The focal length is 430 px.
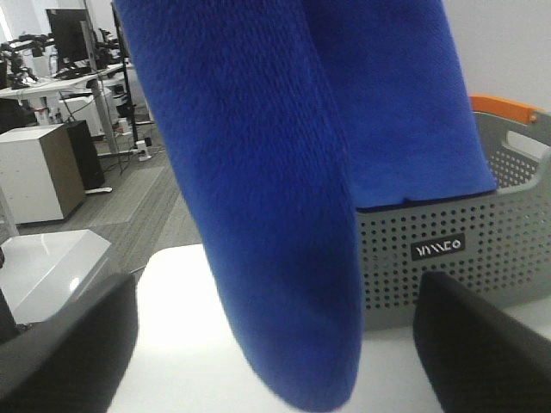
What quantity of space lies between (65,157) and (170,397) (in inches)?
92.88

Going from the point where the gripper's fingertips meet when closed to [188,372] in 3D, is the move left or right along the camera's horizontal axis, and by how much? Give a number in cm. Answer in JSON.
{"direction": "left", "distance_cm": 9.3}

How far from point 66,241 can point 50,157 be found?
1.167 metres

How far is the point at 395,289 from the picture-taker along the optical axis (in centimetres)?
45.7

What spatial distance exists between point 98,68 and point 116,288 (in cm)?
327.0

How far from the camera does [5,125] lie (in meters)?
2.774

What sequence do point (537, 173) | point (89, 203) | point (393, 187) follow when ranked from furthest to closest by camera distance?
1. point (89, 203)
2. point (537, 173)
3. point (393, 187)

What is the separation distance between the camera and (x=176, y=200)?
96.44 inches

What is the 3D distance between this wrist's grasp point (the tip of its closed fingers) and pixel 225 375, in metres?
0.374

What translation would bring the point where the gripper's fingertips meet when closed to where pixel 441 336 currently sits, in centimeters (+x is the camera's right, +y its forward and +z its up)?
(4.0, -1.5, -0.4)

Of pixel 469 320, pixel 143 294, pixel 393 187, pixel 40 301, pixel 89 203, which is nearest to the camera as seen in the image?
pixel 469 320

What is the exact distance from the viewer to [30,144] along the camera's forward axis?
221.7 centimetres

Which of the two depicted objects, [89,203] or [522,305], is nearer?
[522,305]

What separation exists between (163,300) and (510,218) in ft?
1.429

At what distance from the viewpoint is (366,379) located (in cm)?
42.3

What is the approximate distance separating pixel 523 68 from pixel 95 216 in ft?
7.371

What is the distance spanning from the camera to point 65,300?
1.064 metres

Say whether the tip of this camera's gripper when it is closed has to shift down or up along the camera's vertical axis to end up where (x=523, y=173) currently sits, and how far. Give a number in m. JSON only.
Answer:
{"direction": "up", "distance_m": 0.054}

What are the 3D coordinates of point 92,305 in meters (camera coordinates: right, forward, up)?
(-0.040, 0.095, -0.025)

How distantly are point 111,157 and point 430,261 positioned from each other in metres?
3.234

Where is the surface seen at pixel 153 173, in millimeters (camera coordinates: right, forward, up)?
(-831, 2937, 125)

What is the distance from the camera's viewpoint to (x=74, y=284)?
113.3 centimetres

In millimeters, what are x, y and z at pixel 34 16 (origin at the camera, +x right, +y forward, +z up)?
(-1804, 3246, 1307)

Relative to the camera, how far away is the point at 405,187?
1.092 feet

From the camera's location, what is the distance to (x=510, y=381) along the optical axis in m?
0.078

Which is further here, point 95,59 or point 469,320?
point 95,59

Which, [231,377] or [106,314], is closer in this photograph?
[106,314]
